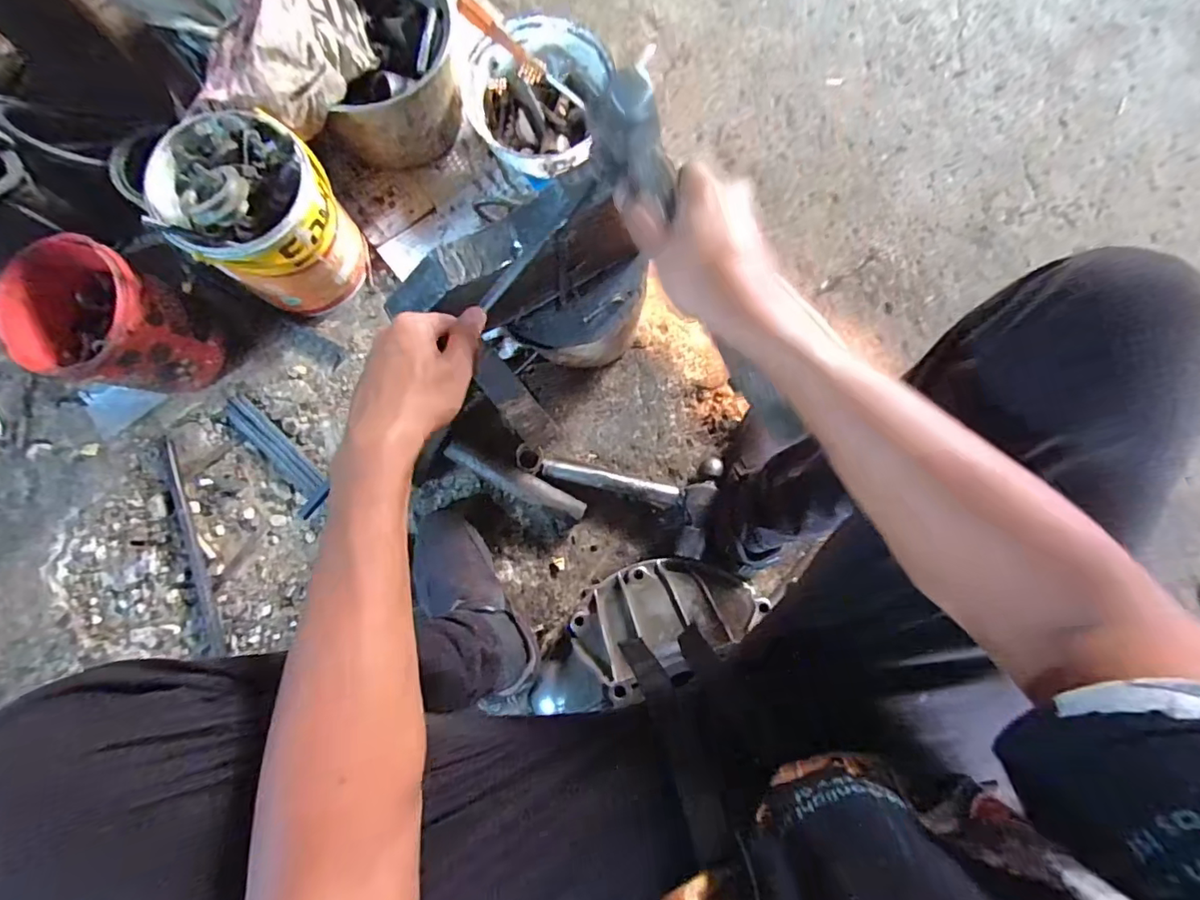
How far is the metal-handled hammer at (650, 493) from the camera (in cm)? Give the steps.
Edges: (516, 461), (715, 497)
Physical size across the view: about 27.7 cm
Apparent size = sqrt((715 - 516)^2 + (497 - 461)^2) = 202 px
Focal length: about 520 px
Distance from the camera = focal length * physical size / apparent size = 520 * 27.7 / 202 = 71.3 cm
